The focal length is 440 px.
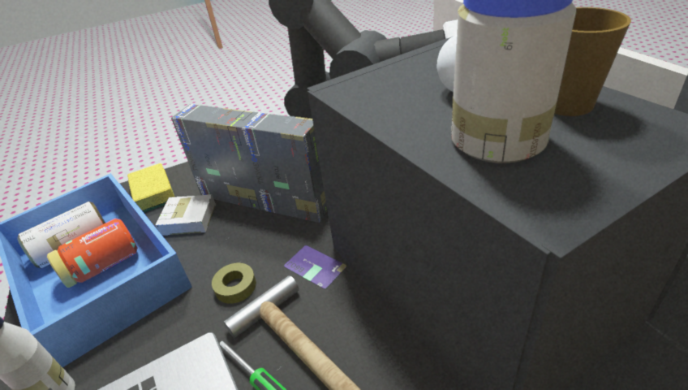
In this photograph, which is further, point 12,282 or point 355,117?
point 12,282

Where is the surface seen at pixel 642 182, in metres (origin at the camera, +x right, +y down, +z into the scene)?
(0.237, -0.010, 0.350)

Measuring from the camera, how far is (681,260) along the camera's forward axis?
1.618ft

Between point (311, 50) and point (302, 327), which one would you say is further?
point (311, 50)

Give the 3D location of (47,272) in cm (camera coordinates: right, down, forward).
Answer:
(-49.6, 13.0, 73.8)

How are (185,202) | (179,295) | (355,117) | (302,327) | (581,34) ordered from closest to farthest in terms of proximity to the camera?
(581,34), (355,117), (302,327), (179,295), (185,202)

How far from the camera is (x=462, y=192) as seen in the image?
1.194 feet

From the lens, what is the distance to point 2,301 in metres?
1.559

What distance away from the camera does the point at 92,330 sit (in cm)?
59.9

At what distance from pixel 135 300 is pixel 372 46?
539mm

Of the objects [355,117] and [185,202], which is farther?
[185,202]

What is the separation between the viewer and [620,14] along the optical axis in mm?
406

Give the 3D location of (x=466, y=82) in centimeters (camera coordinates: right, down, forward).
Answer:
(10.0, -9.2, 36.1)

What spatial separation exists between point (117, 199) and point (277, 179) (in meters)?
0.343

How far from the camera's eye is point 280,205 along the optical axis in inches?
30.79

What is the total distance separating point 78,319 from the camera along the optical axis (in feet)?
1.901

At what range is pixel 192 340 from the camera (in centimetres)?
60.5

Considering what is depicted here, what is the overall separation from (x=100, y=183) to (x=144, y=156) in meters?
1.556

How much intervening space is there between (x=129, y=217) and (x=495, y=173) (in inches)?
27.75

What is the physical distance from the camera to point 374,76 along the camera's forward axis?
1.839ft

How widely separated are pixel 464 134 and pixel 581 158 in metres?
0.103

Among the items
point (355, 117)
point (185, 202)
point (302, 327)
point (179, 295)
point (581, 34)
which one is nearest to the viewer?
point (581, 34)

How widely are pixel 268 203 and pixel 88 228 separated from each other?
305mm
